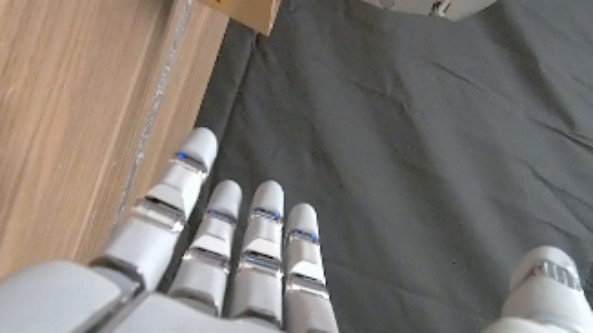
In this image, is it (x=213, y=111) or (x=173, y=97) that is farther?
(x=213, y=111)

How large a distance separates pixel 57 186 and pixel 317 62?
538mm

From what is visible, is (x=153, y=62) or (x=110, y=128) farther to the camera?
(x=153, y=62)

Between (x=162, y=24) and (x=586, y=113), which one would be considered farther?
(x=586, y=113)

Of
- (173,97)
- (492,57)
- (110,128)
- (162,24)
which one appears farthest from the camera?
(492,57)

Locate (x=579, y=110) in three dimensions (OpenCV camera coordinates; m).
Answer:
(0.558, -0.099, 0.802)

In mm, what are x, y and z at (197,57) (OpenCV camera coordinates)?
(-128, -127, 547)

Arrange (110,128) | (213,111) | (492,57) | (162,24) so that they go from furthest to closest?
(492,57)
(213,111)
(162,24)
(110,128)

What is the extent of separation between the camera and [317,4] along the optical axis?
741 millimetres

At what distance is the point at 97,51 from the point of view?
0.26m

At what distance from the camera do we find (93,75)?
0.27 meters

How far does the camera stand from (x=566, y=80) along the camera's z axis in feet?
2.63

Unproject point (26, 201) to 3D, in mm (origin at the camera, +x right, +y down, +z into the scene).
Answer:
(-151, 19, 229)

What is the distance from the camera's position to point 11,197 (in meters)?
0.21

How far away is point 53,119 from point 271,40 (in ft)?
1.73

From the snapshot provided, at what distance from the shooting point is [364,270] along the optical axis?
2.360ft

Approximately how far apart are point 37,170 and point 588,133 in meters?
0.92

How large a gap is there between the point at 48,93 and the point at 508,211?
776mm

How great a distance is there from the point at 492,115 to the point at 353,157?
0.28m

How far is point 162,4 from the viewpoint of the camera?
354 mm

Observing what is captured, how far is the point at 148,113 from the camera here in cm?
40.5

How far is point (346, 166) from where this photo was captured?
0.73m

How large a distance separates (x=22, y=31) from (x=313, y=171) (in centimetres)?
55.3
